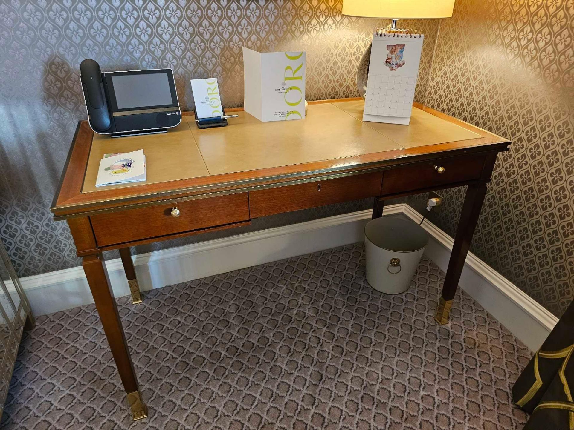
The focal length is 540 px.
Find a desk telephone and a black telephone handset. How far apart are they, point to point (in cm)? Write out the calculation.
Desk telephone: at (129, 100), depth ≈ 149.0 cm
Black telephone handset: at (94, 96), depth ≈ 143.9 cm
Difference across the image ≈ 7.7 cm
Depth difference = 149.0 − 143.9 = 5.1 cm
Total distance = √(difference across the image² + depth difference²) = √(7.7² + 5.1²) = 9.2 cm
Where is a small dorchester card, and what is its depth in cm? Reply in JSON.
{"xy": [122, 168], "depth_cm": 127.9}
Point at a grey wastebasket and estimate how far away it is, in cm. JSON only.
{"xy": [392, 253], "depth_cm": 181.2}
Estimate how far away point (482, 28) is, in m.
1.700
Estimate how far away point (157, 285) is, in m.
1.948
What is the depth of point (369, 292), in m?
1.942
